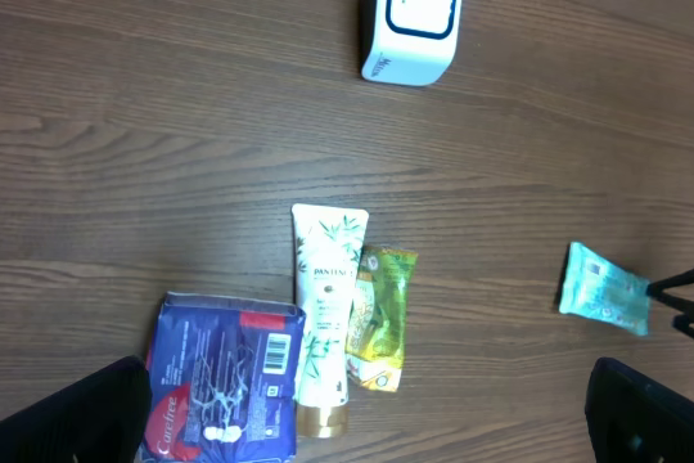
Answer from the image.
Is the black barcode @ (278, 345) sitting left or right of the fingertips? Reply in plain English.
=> With the gripper as reference, the black barcode @ (278, 345) sits to the left.
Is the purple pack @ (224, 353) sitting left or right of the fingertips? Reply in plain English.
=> With the gripper as reference, the purple pack @ (224, 353) sits to the left.
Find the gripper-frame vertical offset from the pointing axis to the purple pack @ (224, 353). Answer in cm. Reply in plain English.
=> The up/down move of the end effector in its own frame that lines it up with the purple pack @ (224, 353) is 16.2 centimeters down.
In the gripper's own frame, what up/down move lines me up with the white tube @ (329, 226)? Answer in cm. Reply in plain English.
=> In the tool frame, the vertical correction needed to align with the white tube @ (329, 226) is 10.3 centimeters down.
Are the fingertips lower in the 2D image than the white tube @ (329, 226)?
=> Yes.
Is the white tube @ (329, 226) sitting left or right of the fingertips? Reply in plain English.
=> With the gripper as reference, the white tube @ (329, 226) sits to the left.
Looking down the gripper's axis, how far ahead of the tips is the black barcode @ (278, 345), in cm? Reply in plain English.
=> Moving straight along its axis, the tool tip reaches the level of the black barcode @ (278, 345) after 20.2 centimeters.
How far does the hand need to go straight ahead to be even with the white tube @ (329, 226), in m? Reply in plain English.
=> In the gripper's forward direction, the gap from the tips to the white tube @ (329, 226) measures 0.302 meters.
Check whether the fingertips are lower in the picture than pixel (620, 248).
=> Yes.
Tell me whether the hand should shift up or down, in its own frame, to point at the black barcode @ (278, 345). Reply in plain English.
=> For pointing at the black barcode @ (278, 345), the required vertical shift in the gripper's own frame is down.
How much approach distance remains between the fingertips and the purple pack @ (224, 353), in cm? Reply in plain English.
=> The remaining forward travel before the fingers are even with the purple pack @ (224, 353) is 18.7 centimeters.
